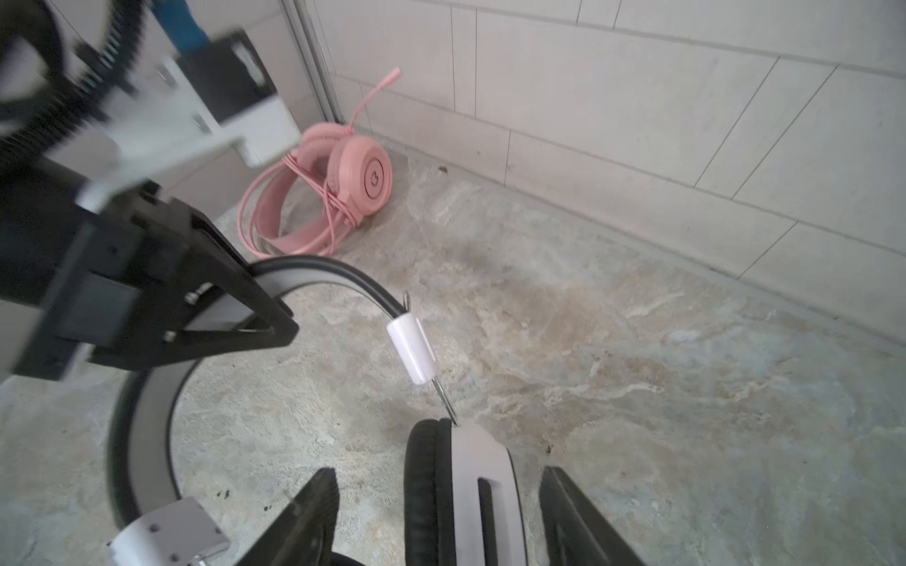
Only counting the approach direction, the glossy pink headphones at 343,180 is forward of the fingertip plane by 38.8 centimetres.
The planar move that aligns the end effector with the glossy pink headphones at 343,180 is 11.9 centimetres left and 3.5 centimetres up.
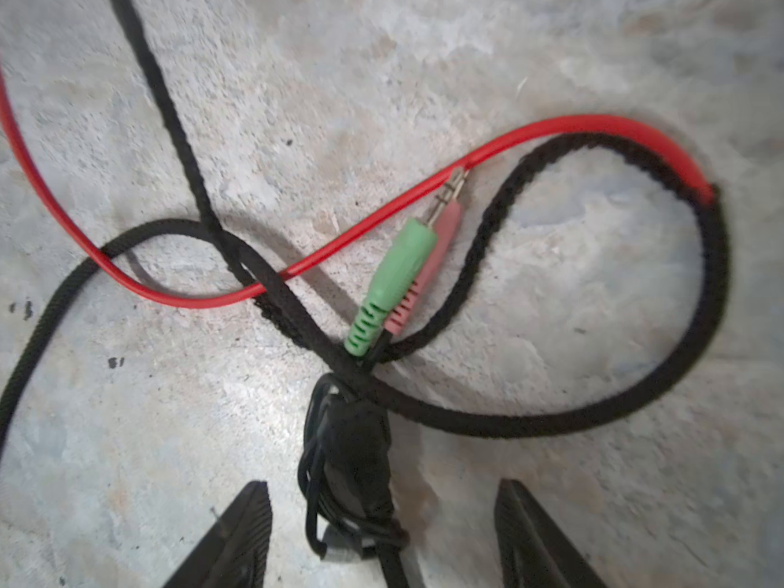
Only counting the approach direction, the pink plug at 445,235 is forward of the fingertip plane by 3.3 centimetres.
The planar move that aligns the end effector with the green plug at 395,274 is 0.5 centimetres right and 4.8 centimetres up.
